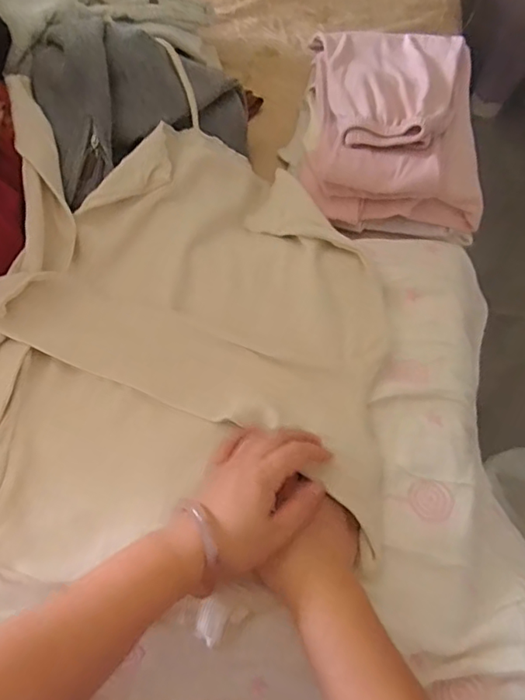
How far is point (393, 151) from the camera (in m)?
0.684
